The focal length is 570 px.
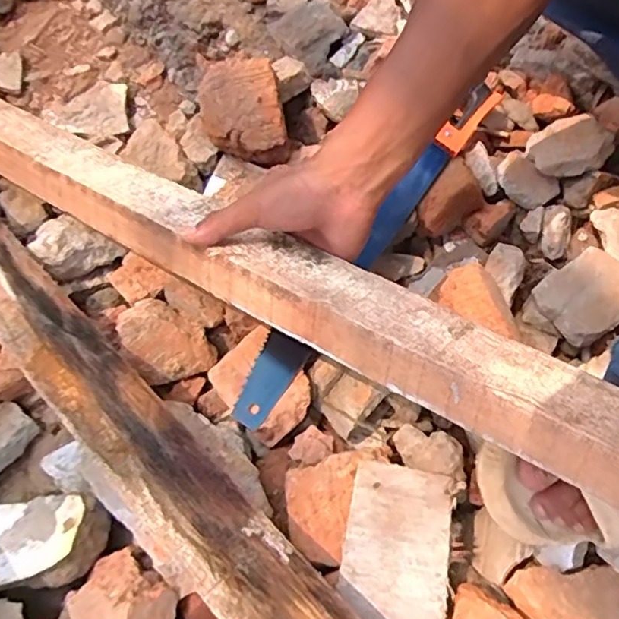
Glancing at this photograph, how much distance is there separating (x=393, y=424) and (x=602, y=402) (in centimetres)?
23.7

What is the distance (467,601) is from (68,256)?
1.472 ft

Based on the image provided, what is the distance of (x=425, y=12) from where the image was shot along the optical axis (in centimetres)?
36.7

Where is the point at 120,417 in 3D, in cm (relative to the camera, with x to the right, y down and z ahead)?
(-13.3, 7.6, 45.2)

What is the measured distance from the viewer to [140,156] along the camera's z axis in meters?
0.614

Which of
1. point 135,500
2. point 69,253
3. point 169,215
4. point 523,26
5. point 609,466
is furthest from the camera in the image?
point 69,253

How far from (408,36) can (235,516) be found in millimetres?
350

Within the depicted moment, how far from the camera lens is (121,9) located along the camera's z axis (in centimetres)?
74.5

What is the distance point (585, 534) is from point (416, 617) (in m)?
0.137

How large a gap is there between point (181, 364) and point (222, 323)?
0.174 ft

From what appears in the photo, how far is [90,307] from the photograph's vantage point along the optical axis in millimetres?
581

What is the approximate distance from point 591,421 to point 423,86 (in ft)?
0.772

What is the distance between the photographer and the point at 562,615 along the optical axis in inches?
16.52

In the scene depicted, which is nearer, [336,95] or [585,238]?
[585,238]

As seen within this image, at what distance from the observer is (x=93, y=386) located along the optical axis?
46.3cm

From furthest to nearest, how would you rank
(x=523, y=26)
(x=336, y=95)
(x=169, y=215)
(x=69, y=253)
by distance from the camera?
1. (x=336, y=95)
2. (x=69, y=253)
3. (x=169, y=215)
4. (x=523, y=26)

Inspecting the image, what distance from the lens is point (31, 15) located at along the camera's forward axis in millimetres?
756

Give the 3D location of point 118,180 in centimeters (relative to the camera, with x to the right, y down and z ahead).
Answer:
(-15.8, -11.2, 50.9)

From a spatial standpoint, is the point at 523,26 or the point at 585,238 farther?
the point at 585,238

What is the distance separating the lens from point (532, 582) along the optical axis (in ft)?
1.427

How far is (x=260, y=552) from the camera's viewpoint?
407mm

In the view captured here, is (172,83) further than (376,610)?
Yes

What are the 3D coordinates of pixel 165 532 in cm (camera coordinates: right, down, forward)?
(-9.0, 14.3, 40.9)
